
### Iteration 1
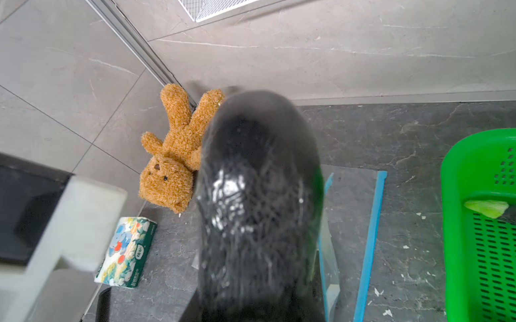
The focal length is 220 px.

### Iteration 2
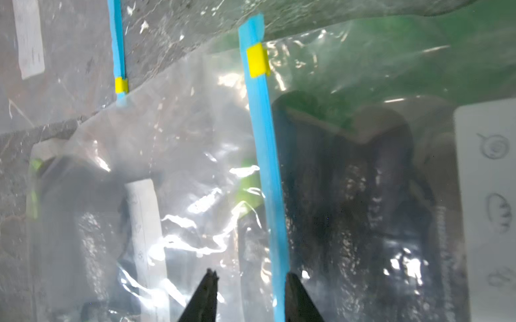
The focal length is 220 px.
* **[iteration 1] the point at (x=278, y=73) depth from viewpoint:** 54.7 cm
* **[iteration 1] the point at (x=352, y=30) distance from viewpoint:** 40.1 cm

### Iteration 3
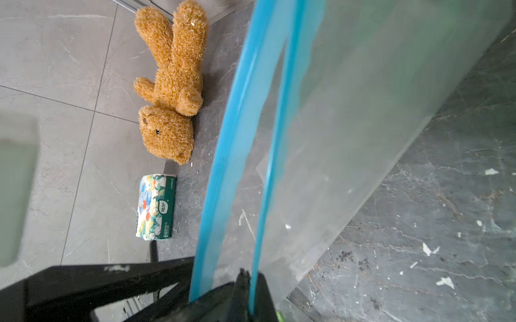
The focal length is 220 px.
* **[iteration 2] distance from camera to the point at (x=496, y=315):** 10.3 cm

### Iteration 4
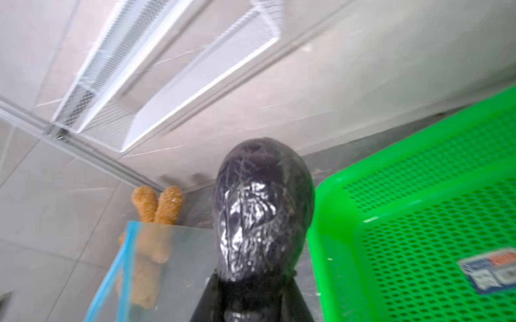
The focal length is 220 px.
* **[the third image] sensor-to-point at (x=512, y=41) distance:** 18.0 cm

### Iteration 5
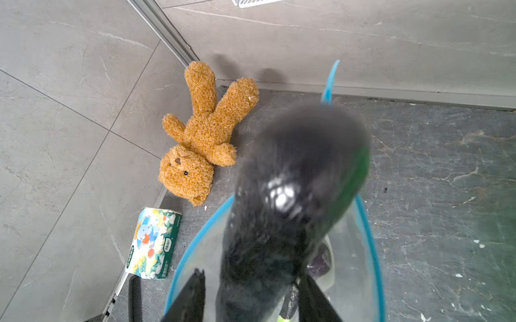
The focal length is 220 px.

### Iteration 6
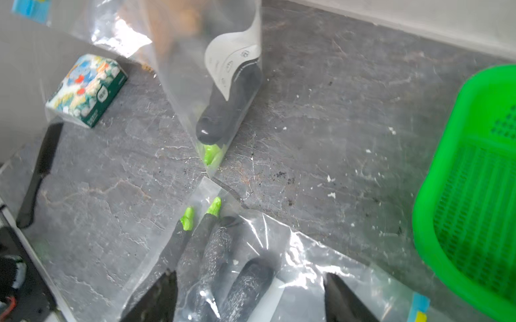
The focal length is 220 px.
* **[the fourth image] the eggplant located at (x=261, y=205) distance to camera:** 6.9 cm
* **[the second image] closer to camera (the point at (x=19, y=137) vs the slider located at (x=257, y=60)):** the slider located at (x=257, y=60)
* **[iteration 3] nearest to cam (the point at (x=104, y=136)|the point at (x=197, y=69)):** the point at (x=197, y=69)
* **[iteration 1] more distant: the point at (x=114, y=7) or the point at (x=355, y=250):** the point at (x=114, y=7)
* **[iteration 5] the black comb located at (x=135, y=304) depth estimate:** 52.0 cm
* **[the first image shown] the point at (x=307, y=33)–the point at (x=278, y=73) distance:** 12.4 cm
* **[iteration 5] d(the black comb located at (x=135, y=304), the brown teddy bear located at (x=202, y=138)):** 39.2 cm
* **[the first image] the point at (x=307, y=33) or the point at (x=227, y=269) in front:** the point at (x=227, y=269)
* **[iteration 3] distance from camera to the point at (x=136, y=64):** 60.0 cm
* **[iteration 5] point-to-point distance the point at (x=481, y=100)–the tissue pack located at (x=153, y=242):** 68.5 cm
